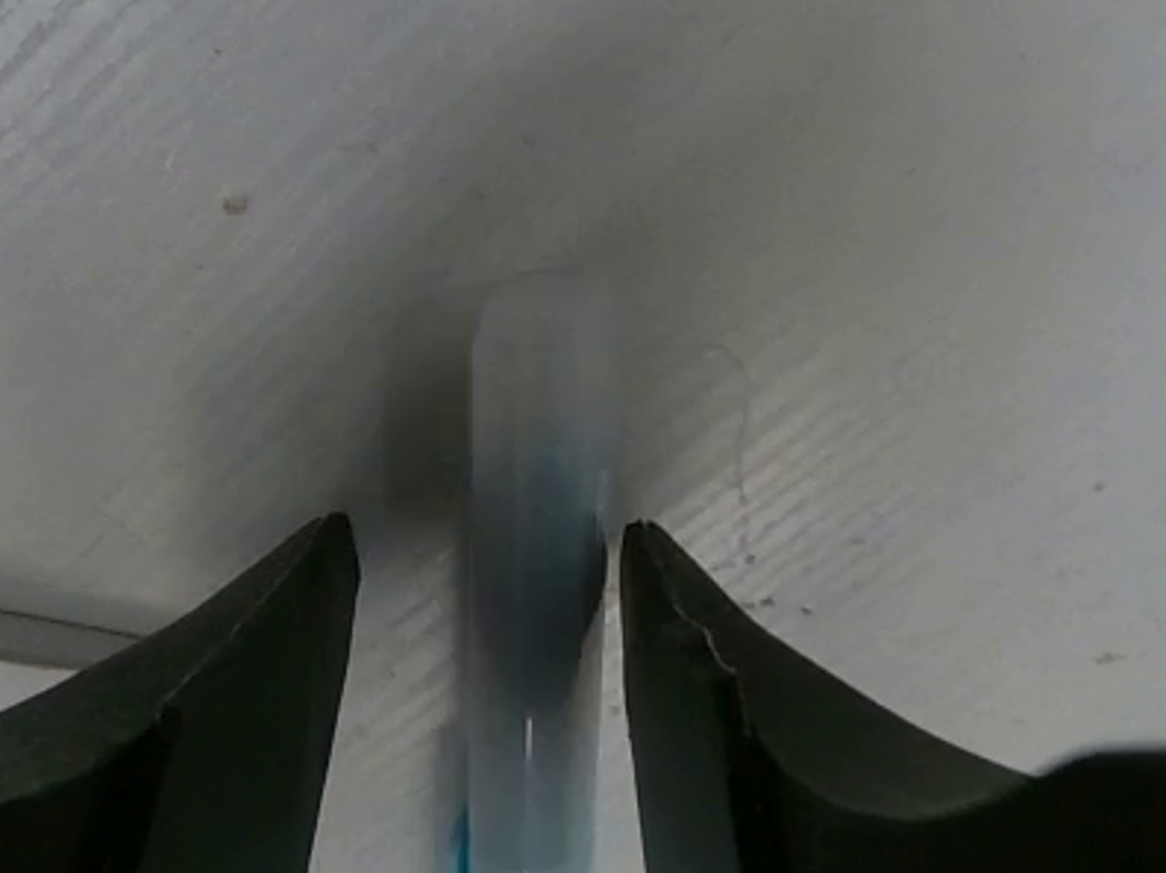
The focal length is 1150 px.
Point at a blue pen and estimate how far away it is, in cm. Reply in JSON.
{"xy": [541, 348], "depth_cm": 14.2}
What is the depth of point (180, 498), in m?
0.14
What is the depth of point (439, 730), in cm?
16.0
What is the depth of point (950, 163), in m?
0.14
